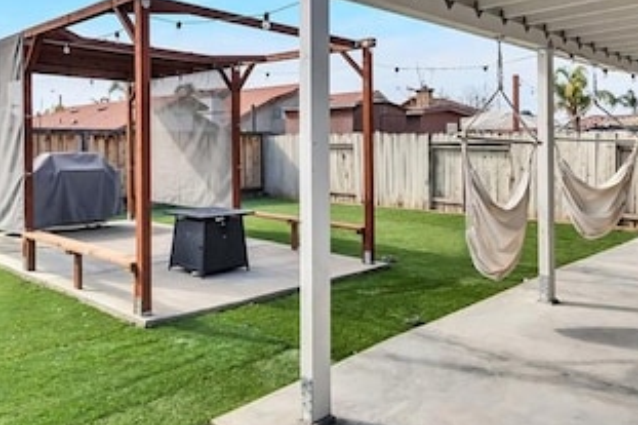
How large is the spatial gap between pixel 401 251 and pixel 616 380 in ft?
11.5

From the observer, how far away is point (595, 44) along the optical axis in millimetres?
5383

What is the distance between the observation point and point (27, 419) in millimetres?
2591

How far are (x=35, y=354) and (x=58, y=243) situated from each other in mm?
1645

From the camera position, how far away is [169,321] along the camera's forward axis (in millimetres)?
4063

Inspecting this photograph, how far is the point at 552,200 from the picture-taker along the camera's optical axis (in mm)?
4689

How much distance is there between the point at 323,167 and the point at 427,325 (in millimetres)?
1961

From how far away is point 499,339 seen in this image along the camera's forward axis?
3.92 meters

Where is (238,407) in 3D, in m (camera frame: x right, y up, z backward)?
(-0.40, -0.94, -2.86)

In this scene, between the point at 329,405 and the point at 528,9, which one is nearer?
the point at 329,405

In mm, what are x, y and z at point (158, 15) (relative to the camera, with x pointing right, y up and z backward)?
(-1258, 1541, -4176)

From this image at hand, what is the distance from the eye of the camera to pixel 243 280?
17.3ft

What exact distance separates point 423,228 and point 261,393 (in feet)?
18.6

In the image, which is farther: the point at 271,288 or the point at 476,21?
the point at 271,288

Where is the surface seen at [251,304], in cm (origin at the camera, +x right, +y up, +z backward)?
(-56, -72, -456)

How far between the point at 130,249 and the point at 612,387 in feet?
15.6

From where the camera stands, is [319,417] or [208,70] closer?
[319,417]

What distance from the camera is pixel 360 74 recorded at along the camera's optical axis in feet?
19.5

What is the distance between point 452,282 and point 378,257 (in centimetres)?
107

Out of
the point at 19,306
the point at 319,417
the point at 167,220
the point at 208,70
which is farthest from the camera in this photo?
the point at 167,220

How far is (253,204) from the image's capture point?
11140 mm

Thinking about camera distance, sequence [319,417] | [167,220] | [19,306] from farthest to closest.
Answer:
[167,220], [19,306], [319,417]

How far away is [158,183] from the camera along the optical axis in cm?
759
